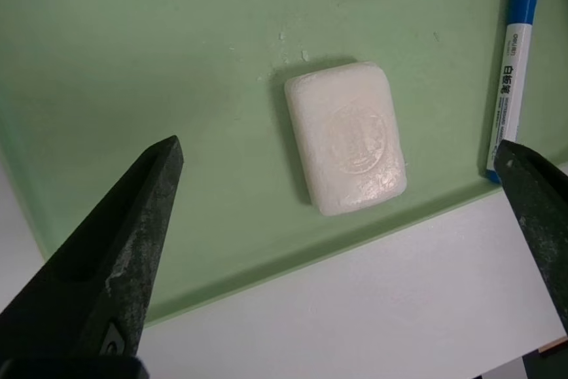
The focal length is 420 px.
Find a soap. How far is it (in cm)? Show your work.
Pixel: (347, 136)
Opposite edges: (332, 67), (364, 208)
Apparent size = √((364 − 332)² + (208 − 67)²) = 145 px
Actual size ≈ 8.6 cm
Distance = focal length × actual size ÷ apparent size = 420 × 8.6 ÷ 145 = 24.9 cm
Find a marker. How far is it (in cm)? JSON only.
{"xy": [511, 67], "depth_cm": 27.9}
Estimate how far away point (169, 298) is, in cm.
26.5
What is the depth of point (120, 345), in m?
0.078
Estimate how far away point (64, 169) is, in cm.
24.3
